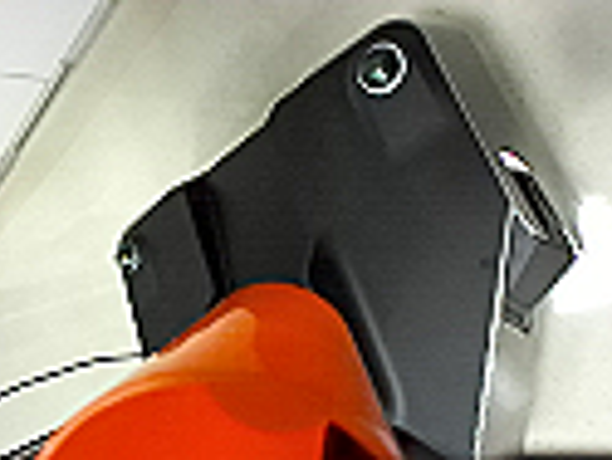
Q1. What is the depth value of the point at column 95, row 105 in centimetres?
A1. about 124.2 centimeters

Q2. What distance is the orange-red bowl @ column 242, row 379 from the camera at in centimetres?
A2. about 18.6 centimeters

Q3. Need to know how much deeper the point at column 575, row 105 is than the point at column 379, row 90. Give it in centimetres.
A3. about 13.9 centimeters

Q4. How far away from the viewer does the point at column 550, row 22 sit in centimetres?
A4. about 63.5 centimeters

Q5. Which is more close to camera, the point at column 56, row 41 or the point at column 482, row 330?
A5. the point at column 482, row 330

